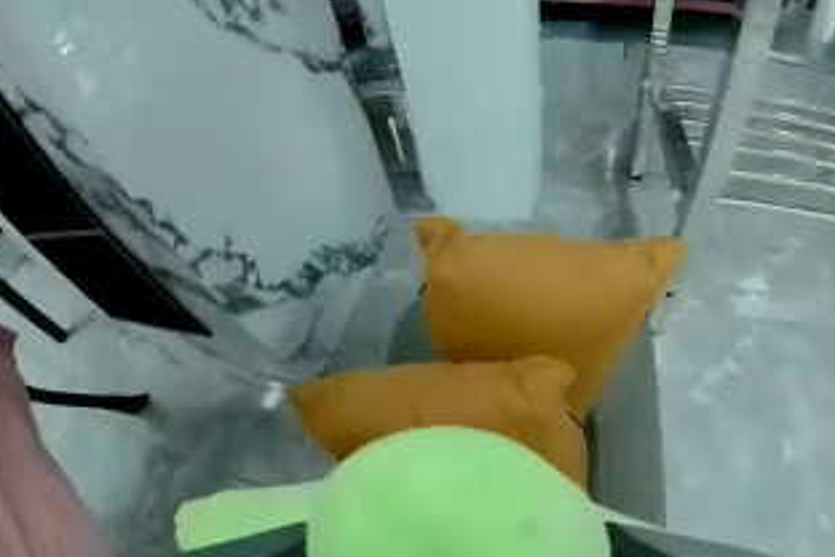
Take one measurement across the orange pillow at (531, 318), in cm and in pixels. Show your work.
Actual size ≈ 15.8 cm
Edge pixels: (424, 309), (637, 328)
Size in pixels = √((637 - 424)² + (328 - 309)²) = 214 px
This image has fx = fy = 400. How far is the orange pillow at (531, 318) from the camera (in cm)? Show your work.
Depth = focal length · actual size / size in pixels = 400 · 15.8 / 214 = 29.5 cm
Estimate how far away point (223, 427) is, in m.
0.623
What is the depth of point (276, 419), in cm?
62.4
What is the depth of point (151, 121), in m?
0.299
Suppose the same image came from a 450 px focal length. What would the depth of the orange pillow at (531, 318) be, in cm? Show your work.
Depth = focal length · actual size / size in pixels = 450 · 15.8 / 214 = 33.2 cm
